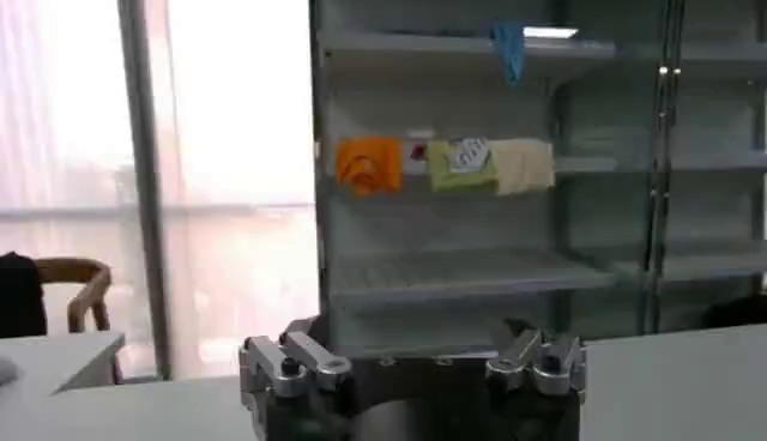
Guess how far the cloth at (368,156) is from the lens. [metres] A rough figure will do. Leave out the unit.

1.07

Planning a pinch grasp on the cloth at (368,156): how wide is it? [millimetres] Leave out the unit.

179

